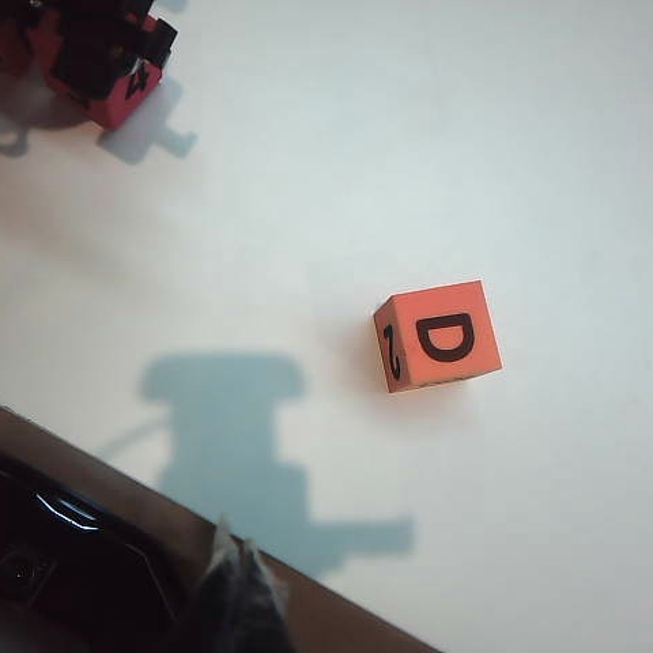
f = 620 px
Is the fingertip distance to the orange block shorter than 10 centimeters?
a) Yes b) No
b
